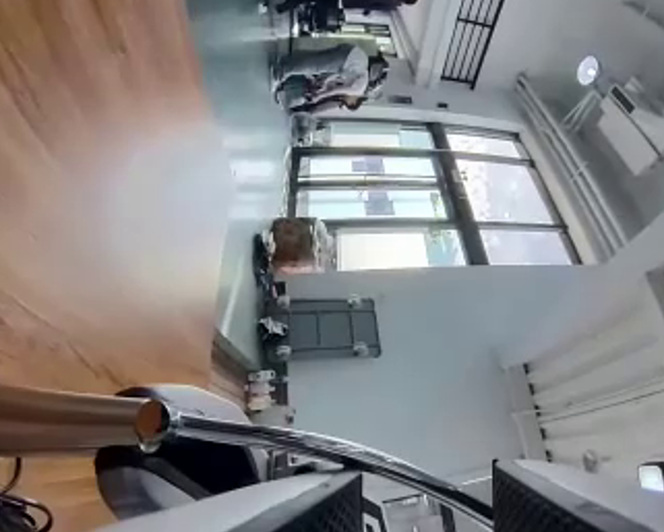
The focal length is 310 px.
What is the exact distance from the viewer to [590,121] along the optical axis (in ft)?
13.87

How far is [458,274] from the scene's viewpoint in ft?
11.32

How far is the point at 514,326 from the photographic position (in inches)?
120.60

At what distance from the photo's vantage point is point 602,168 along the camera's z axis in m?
3.88

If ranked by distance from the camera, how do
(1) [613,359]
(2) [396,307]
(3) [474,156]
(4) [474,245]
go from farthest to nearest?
(3) [474,156]
(4) [474,245]
(2) [396,307]
(1) [613,359]

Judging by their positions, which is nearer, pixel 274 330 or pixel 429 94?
pixel 274 330

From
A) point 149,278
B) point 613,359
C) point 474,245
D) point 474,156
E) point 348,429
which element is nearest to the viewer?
point 149,278

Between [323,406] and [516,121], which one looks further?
[516,121]

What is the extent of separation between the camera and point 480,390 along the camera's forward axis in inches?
107.59

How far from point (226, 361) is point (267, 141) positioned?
2483mm

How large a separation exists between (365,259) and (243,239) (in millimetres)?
1746

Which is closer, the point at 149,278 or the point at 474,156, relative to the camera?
the point at 149,278

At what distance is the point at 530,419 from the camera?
7.978ft

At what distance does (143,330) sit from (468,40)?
6.82 metres

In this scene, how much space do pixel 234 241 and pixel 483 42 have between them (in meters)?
5.82

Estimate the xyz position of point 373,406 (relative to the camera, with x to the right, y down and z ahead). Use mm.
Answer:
(345, 1322, 2753)

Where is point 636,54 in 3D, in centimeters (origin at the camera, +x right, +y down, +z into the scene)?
(464.4, -390.0, 323.2)

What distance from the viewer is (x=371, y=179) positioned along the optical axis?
15.791ft

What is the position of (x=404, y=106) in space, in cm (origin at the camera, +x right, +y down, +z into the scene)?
(117.3, -292.6, 540.3)

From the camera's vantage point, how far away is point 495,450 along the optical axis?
2.41 m

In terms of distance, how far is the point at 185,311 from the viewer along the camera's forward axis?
25.16 inches

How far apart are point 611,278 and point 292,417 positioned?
2775 millimetres

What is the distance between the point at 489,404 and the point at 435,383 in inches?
24.14
